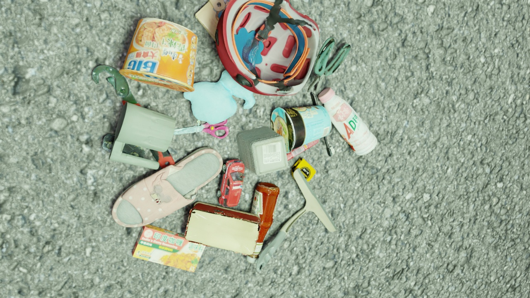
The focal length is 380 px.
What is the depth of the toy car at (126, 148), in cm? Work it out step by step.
Edges: (101, 144), (145, 152)
Actual span parallel to the image plane ≈ 9.5 cm
Span in pixels = sqrt((145 - 101)^2 + (152 - 144)^2) = 45 px
Distance = focal length * actual span / span in pixels = 380 * 9.5 / 45 = 80.2 cm
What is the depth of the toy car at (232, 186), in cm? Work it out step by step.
Edges: (237, 158), (226, 206)
Actual span parallel to the image plane ≈ 11.8 cm
Span in pixels = sqrt((237 - 226)^2 + (206 - 158)^2) = 49 px
Distance = focal length * actual span / span in pixels = 380 * 11.8 / 49 = 91.5 cm
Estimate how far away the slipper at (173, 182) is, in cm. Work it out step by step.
Edges: (113, 220), (222, 160)
Actual span parallel to the image plane ≈ 28.1 cm
Span in pixels = sqrt((222 - 113)^2 + (220 - 160)^2) = 124 px
Distance = focal length * actual span / span in pixels = 380 * 28.1 / 124 = 86.1 cm
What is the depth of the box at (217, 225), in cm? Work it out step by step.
Edges: (187, 218), (258, 236)
Actual span parallel to the image plane ≈ 17.0 cm
Span in pixels = sqrt((258 - 187)^2 + (236 - 218)^2) = 73 px
Distance = focal length * actual span / span in pixels = 380 * 17.0 / 73 = 88.5 cm
